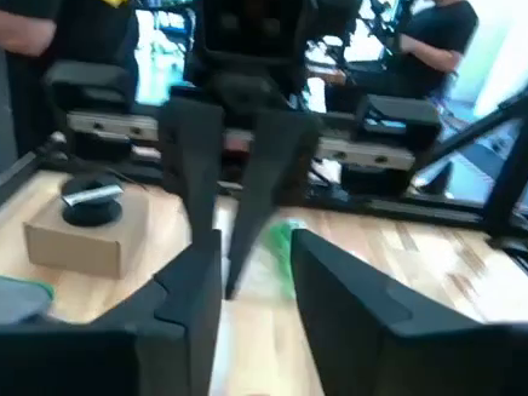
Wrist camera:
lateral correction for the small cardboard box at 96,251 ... left
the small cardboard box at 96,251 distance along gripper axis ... 0.271 m
